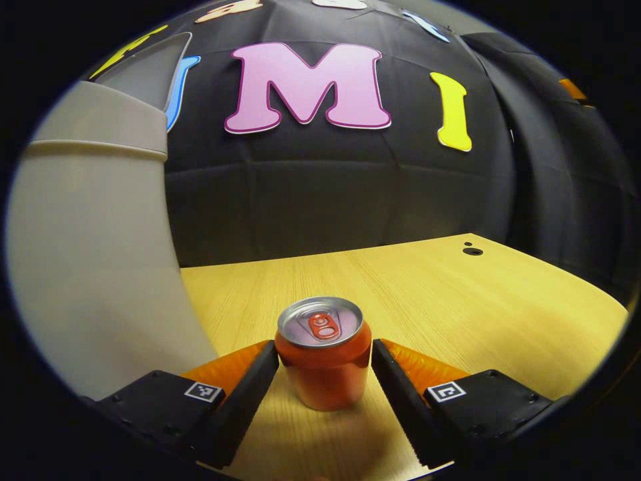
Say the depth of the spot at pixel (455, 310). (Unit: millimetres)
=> 267 millimetres
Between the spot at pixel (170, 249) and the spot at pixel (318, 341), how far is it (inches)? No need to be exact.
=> 6 inches
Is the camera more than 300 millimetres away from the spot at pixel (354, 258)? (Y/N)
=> Y
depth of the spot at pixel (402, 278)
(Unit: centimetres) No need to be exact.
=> 39 centimetres
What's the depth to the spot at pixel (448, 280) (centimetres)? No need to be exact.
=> 36 centimetres
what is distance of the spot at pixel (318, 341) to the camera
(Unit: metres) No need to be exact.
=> 0.11 metres
